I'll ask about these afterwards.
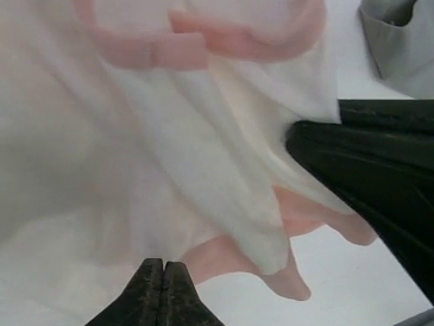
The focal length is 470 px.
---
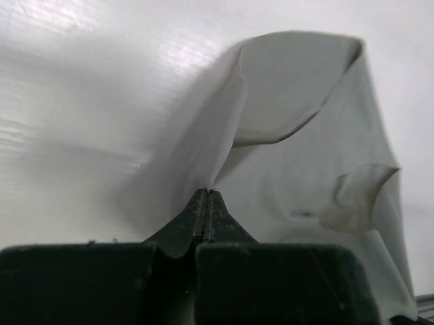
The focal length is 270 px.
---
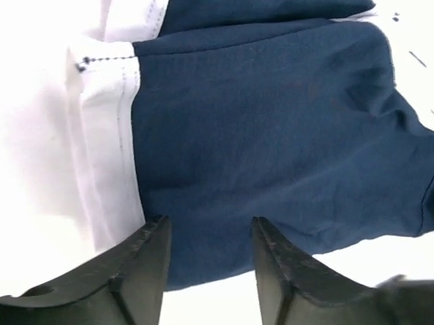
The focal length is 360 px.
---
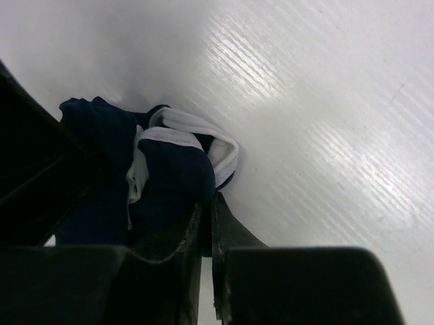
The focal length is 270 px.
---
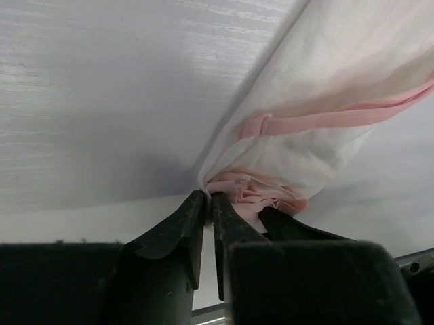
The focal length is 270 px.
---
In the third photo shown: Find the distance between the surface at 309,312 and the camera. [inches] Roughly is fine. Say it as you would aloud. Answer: Three inches
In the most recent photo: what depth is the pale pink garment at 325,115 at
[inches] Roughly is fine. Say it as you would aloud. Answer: Five inches
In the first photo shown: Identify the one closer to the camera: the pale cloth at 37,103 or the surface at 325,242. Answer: The pale cloth at 37,103
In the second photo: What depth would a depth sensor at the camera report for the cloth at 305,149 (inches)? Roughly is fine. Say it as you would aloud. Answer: Ten inches
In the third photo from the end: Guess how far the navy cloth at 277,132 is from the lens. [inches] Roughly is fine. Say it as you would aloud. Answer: Six inches
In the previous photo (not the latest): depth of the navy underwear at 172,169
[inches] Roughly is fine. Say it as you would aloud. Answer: Five inches
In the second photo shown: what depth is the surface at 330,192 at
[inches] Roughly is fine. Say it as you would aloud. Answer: Eleven inches
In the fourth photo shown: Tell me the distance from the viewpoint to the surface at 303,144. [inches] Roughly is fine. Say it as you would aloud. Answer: Five inches
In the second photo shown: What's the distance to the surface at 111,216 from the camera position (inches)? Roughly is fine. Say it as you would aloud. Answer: Seven inches
